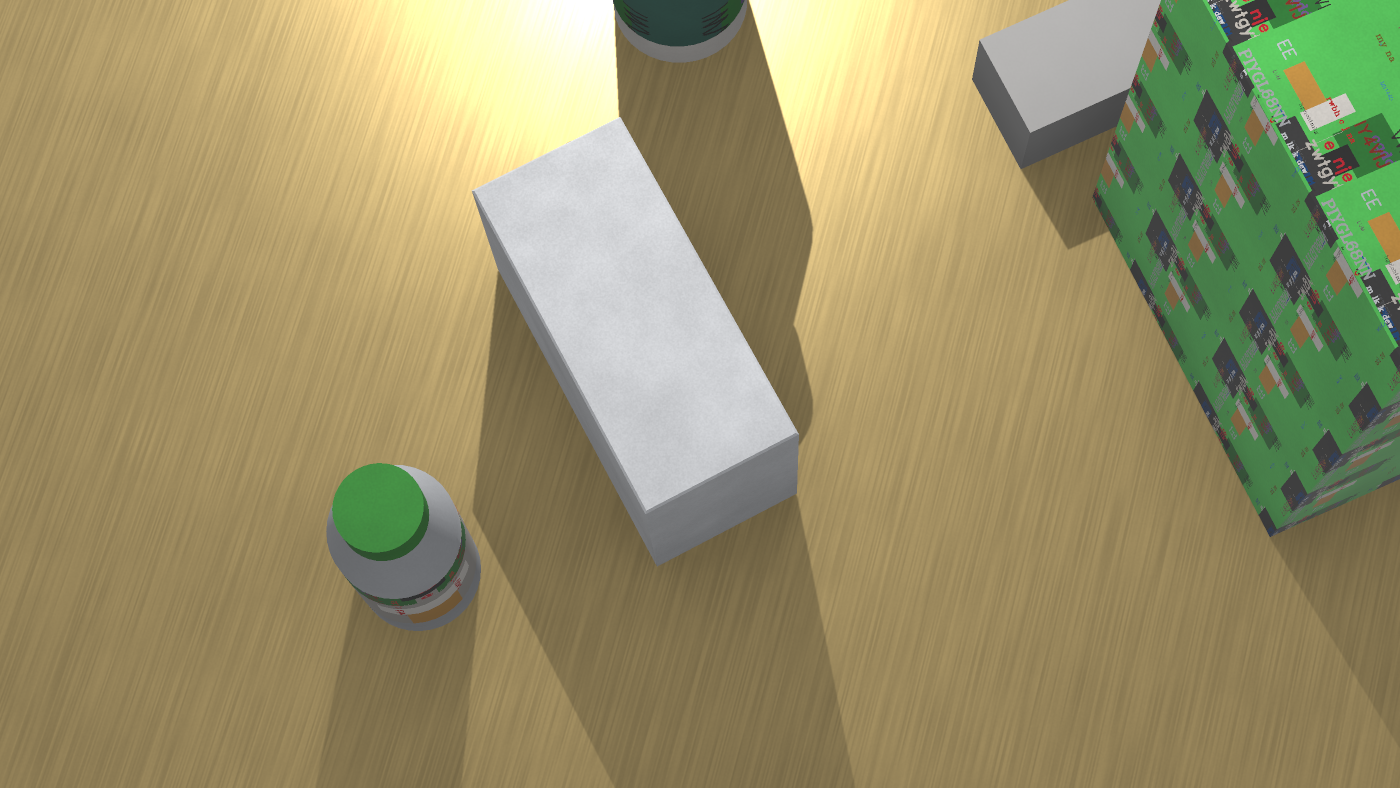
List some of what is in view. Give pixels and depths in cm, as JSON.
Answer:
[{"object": "box", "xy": [640, 340], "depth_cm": 81.4}]

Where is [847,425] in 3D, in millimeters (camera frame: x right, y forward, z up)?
(54, 889, -12)

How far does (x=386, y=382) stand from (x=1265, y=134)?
349 mm

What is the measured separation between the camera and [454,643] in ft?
2.855

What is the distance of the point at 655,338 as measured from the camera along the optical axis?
0.814 meters

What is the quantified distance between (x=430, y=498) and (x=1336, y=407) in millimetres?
295

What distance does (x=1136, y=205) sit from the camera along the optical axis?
0.860 metres

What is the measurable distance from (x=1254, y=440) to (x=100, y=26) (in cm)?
46.9

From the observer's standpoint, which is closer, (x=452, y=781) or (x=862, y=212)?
(x=452, y=781)

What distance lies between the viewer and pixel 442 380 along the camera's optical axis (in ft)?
2.948

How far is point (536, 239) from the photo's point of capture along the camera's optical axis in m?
0.825

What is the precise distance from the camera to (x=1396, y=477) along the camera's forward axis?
0.868 m

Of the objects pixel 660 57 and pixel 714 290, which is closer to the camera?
pixel 714 290

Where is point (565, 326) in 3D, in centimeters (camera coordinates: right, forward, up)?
(-4.6, 81.6, 2.3)

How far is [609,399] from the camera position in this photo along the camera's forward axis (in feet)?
2.652

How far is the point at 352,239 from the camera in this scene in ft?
3.004

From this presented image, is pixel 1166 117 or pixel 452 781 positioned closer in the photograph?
pixel 1166 117

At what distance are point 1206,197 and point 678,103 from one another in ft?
0.755
